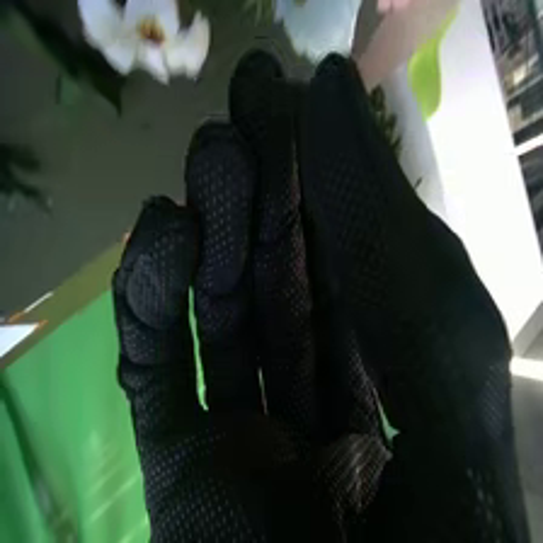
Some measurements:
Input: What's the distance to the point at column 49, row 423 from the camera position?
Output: About 109.9 centimetres.
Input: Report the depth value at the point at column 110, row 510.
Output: About 113.1 centimetres.
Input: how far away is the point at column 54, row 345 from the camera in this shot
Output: About 112.7 centimetres.
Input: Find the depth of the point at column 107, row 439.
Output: About 115.4 centimetres.
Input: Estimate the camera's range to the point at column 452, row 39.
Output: About 280.5 centimetres.
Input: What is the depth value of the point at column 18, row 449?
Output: About 106.4 centimetres.
